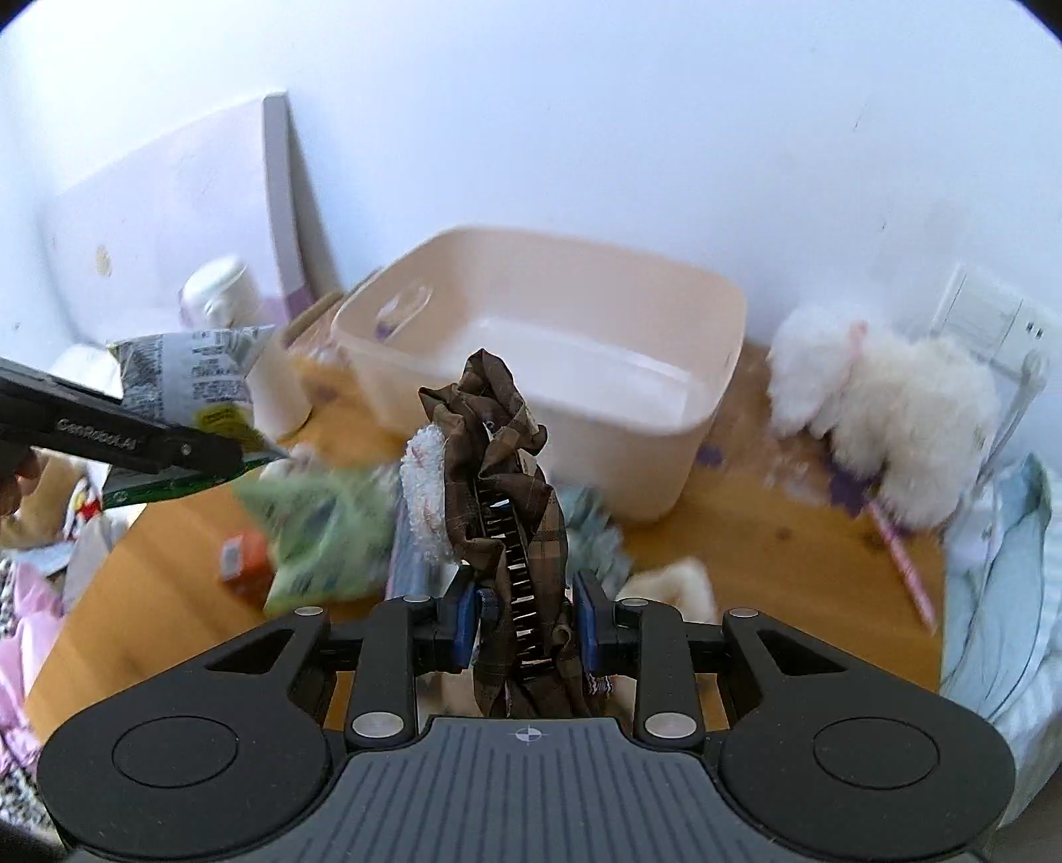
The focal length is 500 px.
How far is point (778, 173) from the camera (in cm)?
34.3
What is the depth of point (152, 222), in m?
0.617
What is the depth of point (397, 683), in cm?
6.7
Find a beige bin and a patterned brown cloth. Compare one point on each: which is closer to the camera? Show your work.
Beige bin: pixel (621, 346), depth ~ 46.4 cm
Patterned brown cloth: pixel (481, 405), depth ~ 13.2 cm
Comparison: 13.2 < 46.4
Closer: patterned brown cloth
